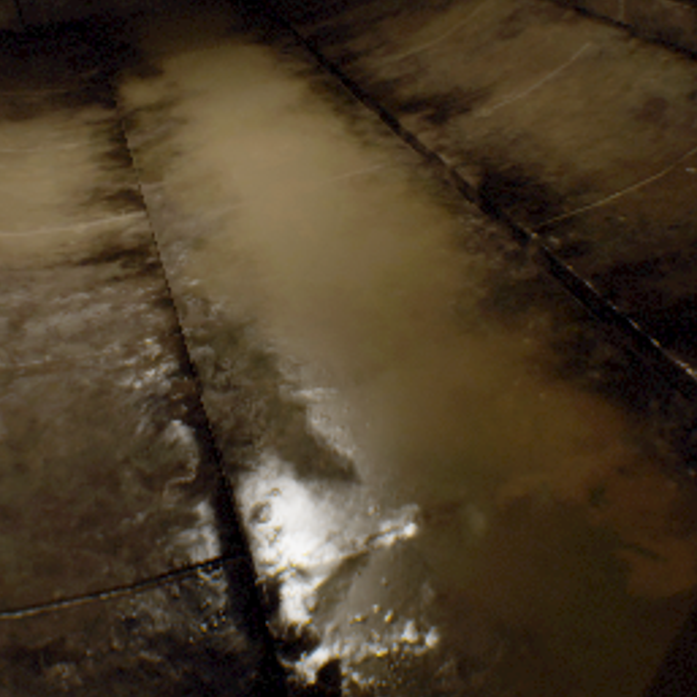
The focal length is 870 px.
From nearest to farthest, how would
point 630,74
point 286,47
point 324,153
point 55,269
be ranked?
point 55,269
point 630,74
point 324,153
point 286,47

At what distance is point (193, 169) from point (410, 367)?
97.4 inches

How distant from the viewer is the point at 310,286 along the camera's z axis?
4219mm

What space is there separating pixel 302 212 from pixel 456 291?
117 cm

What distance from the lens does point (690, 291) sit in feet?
11.8

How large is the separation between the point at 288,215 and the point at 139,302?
1.11 metres

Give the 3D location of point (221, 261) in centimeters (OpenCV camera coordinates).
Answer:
(-67, -47, 450)

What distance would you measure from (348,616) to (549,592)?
1.95 feet

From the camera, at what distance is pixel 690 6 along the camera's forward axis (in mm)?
4523

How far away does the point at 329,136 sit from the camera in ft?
18.2

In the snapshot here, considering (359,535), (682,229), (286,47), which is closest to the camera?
(359,535)

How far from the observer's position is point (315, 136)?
557 cm

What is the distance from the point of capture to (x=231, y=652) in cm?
263

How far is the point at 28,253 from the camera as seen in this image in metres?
4.45

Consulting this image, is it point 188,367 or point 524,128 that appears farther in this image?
point 524,128

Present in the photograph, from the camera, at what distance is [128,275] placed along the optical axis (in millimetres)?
4258

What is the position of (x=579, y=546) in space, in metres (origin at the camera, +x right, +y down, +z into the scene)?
(0.69, 0.57, 2.93)

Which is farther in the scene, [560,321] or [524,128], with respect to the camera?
[524,128]

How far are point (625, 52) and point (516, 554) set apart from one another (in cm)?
319

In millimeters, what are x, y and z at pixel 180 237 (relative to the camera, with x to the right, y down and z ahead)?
(-946, -635, 4762)

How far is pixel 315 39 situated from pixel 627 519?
4.99 metres

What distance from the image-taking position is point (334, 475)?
3.27m

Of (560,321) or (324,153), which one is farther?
(324,153)
